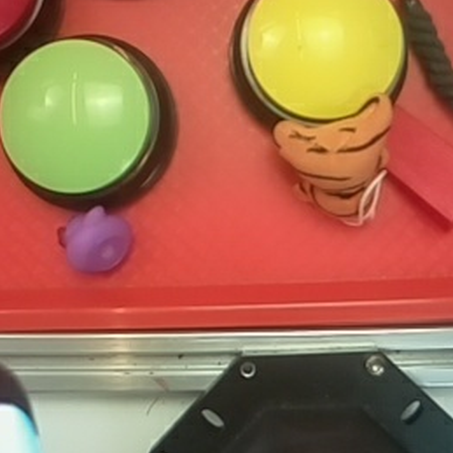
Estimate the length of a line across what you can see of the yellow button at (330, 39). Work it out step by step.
Actual span ≈ 7.1 cm
Endpoints: (250, 79), (393, 8)
Apparent span = √((393 − 250)² + (79 − 8)²) = 160 px
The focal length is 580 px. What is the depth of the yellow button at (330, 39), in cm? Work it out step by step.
Distance from the camera = focal length × actual span ÷ apparent span = 580 × 7.1 ÷ 160 = 25.7 cm
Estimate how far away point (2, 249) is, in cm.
28.8
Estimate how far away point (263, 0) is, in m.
0.256
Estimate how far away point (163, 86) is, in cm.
27.6
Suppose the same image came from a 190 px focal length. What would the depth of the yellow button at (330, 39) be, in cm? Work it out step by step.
Distance from the camera = focal length × actual span ÷ apparent span = 190 × 7.1 ÷ 160 = 8.4 cm
